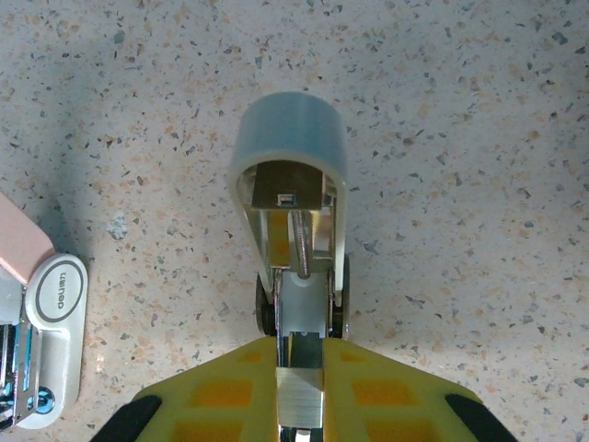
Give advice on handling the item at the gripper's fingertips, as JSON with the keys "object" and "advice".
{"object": "open stapler", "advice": "Grip it gently but firmly, and keep clear of the exposed spring and metal parts."}

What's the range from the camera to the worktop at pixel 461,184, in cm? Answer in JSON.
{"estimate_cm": 12.1}

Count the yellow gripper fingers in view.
Two

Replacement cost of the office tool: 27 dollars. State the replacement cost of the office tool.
27 dollars

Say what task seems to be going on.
Handling an opened stapler

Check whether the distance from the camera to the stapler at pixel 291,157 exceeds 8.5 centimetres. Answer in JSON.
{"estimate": false}

